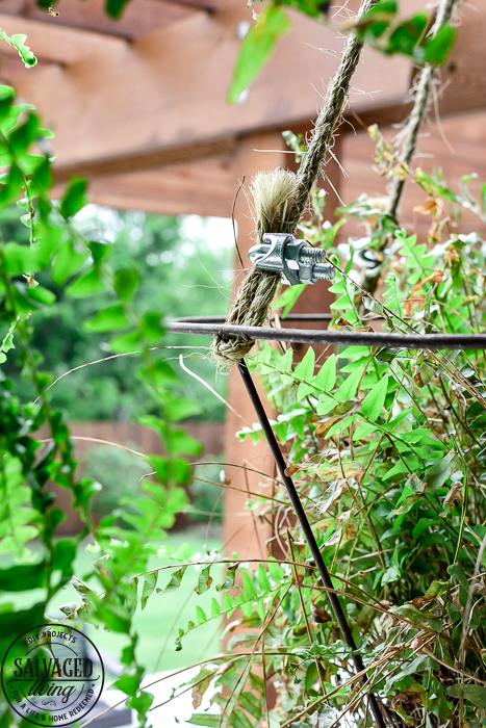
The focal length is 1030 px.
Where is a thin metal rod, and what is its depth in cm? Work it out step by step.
Pixel: (307, 531)
Opposite edges: (241, 360), (382, 725)
Span in pixels = √((382 - 241)² + (725 - 360)²) = 391 px
Physical span ≈ 19.4 cm
Distance from the camera = focal length · physical span / span in pixels = 1030 · 19.4 / 391 = 51.1 cm
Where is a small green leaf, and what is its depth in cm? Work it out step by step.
Pixel: (257, 48)
Opposite edges: (229, 102), (281, 7)
Span in pixels = √((281 - 229)² + (102 - 7)²) = 108 px
Physical span ≈ 3.6 cm
Distance from the camera = focal length · physical span / span in pixels = 1030 · 3.6 / 108 = 34.3 cm
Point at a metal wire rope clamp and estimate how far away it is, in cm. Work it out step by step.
Pixel: (290, 259)
Opposite edges: (251, 248), (334, 273)
Span in pixels = √((334 - 251)² + (273 - 248)²) = 87 px
Physical span ≈ 4.4 cm
Distance from the camera = focal length · physical span / span in pixels = 1030 · 4.4 / 87 = 52.1 cm
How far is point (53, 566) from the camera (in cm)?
39.1
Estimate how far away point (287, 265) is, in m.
0.516
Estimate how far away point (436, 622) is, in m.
0.523
